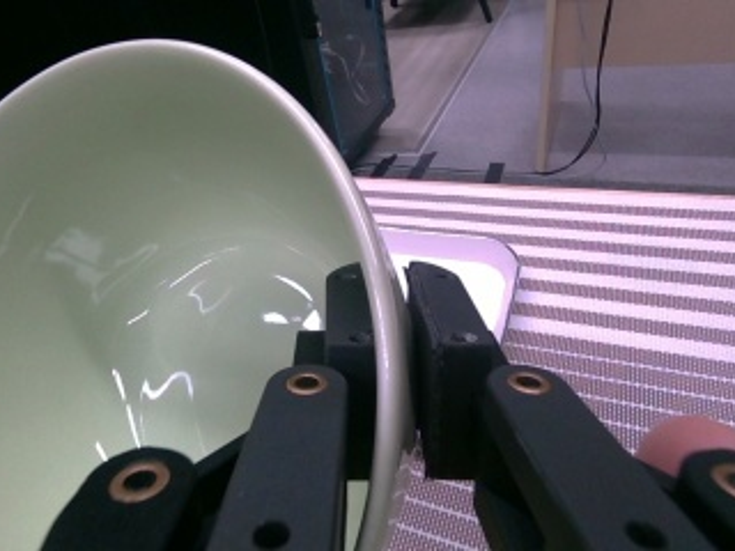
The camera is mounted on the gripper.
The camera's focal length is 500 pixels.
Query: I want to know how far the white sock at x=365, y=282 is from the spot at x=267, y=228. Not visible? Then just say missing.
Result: missing
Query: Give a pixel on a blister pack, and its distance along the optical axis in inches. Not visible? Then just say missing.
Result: missing
